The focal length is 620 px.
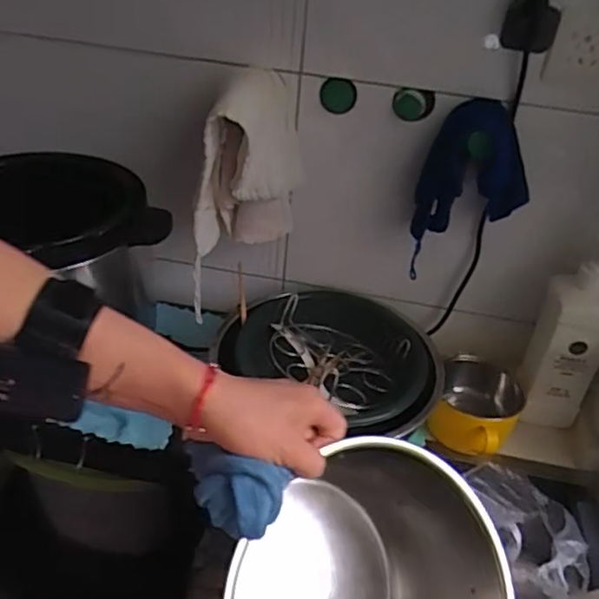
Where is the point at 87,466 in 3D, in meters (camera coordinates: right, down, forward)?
(-0.265, 0.209, 0.778)

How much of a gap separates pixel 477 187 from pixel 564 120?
119 mm

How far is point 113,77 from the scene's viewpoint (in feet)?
2.743

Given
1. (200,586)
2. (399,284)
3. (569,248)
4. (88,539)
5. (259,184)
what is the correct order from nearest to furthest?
(200,586) → (259,184) → (569,248) → (399,284) → (88,539)

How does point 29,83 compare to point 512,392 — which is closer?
point 512,392

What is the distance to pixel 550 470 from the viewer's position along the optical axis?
0.815 m

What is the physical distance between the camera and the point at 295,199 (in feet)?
2.685

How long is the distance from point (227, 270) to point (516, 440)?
46.5 cm

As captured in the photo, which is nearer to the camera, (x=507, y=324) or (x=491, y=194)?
(x=491, y=194)

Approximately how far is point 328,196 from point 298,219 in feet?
0.168

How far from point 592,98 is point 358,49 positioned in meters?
0.520

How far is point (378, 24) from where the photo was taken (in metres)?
1.035

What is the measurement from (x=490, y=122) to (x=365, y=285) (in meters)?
0.296

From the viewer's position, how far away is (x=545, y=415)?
839 mm

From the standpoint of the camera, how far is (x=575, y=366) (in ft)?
2.605

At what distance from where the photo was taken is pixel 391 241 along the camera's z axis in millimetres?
854

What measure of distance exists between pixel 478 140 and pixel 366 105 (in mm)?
147

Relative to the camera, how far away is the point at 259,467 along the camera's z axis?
1.268ft

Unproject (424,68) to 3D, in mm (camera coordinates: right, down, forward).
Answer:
(240, -446, 1200)

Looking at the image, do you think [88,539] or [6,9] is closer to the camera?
[6,9]

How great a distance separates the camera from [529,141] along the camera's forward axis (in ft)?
2.407

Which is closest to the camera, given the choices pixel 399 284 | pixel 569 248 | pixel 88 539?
pixel 569 248

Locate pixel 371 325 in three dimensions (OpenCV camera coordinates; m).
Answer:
(0.099, 0.037, 0.859)
